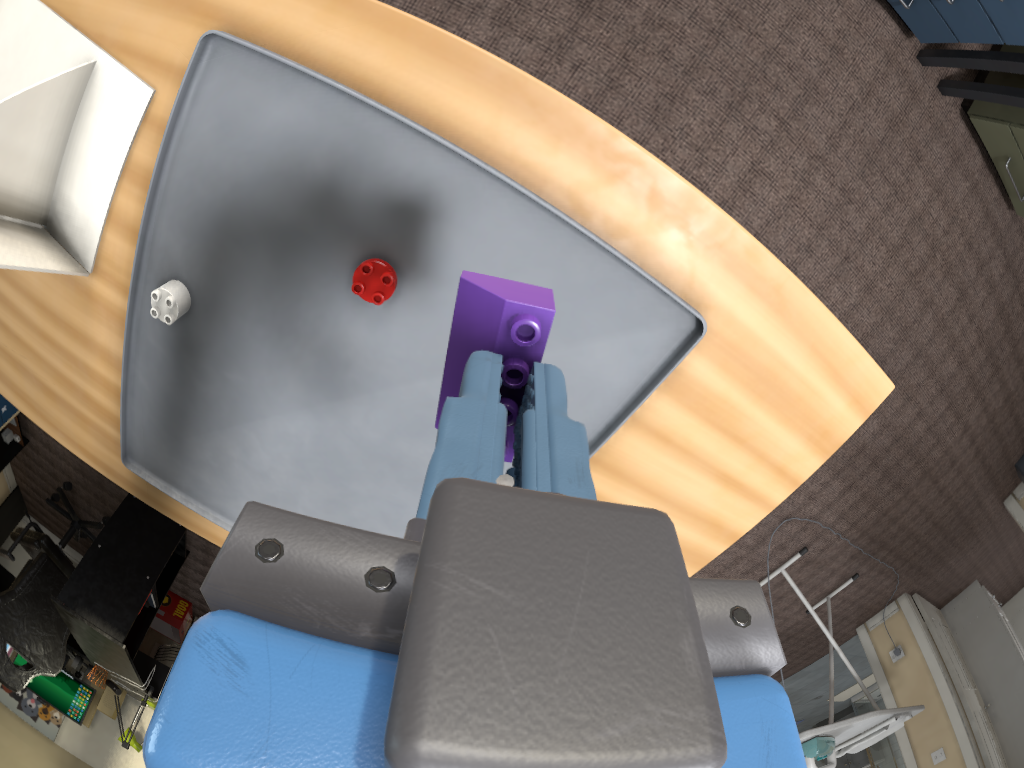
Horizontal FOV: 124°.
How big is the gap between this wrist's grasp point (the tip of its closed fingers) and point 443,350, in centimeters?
19.7

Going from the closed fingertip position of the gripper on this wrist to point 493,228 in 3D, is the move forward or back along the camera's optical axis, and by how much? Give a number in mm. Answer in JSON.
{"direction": "forward", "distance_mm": 139}

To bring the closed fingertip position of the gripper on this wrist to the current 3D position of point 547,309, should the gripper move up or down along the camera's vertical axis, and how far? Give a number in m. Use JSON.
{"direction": "up", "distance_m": 0.026}

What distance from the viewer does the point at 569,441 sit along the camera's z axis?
0.118 metres

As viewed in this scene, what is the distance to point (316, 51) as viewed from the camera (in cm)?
23.5

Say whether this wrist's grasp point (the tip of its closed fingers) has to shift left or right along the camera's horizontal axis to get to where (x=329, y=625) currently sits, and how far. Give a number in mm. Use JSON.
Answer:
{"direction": "left", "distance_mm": 24}

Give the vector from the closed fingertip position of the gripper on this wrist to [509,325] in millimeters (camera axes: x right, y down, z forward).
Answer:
(0, -21, -12)

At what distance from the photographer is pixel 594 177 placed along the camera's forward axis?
281 mm

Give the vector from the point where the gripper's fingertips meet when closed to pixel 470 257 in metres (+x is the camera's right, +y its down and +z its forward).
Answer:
(-0.027, -0.088, 0.150)

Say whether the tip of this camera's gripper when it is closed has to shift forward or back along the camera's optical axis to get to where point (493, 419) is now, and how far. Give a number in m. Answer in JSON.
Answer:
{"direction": "back", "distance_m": 0.038}

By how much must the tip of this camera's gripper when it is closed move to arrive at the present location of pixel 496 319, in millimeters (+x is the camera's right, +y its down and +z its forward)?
(-4, -23, -11)

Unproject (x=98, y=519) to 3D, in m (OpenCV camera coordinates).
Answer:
(-2.473, 0.810, 1.972)

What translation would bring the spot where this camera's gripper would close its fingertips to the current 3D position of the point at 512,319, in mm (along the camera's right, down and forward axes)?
(1, -23, -13)

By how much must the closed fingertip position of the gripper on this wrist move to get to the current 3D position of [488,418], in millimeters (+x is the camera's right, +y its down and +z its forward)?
(-5, 6, -38)

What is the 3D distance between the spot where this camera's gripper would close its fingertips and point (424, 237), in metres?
0.184

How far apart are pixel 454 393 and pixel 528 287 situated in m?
0.047

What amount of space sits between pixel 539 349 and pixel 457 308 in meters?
0.031

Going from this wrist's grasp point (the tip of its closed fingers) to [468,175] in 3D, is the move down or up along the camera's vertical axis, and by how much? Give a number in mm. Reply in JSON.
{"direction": "up", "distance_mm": 135}

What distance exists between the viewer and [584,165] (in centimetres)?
27.7

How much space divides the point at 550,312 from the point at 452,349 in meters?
0.040
